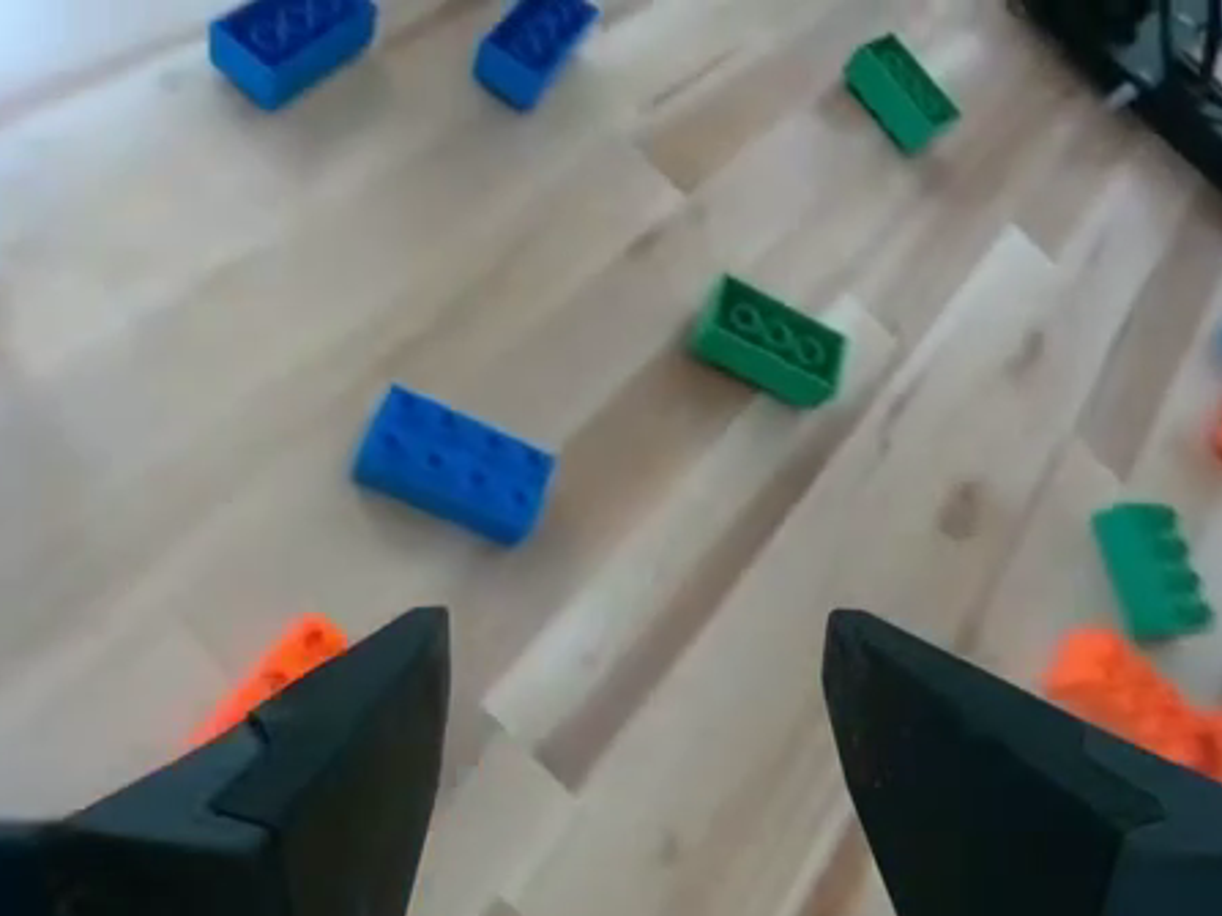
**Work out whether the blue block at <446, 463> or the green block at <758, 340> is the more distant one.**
The green block

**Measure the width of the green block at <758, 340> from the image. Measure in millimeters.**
39 millimeters

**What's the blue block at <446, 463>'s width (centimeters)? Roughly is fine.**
4 centimeters

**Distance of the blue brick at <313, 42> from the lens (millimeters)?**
353 millimeters

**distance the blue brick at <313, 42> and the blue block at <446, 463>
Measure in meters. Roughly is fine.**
0.19 meters

